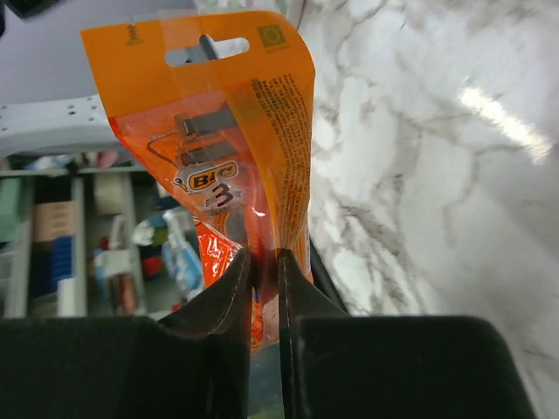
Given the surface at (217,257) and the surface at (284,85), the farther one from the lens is the surface at (217,257).
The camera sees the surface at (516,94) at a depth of sixteen centimetres.
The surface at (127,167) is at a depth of two hundred sixty-four centimetres.
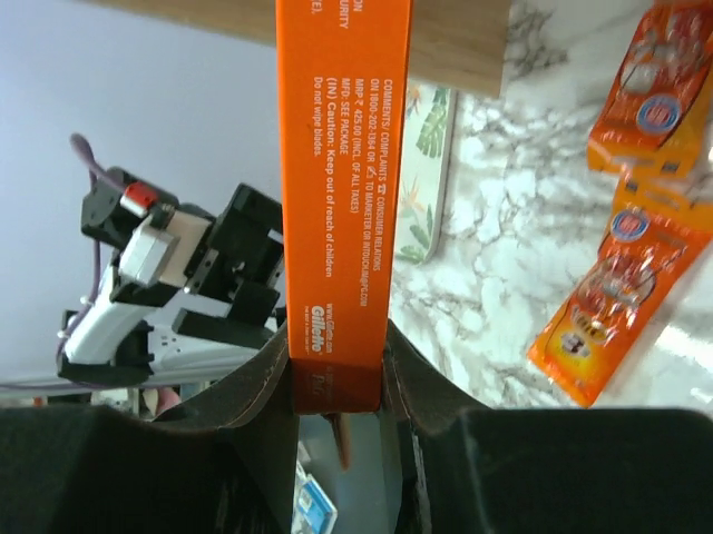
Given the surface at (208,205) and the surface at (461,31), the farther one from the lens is the surface at (208,205).
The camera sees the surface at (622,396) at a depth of thirty-five centimetres.
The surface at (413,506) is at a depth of six centimetres.
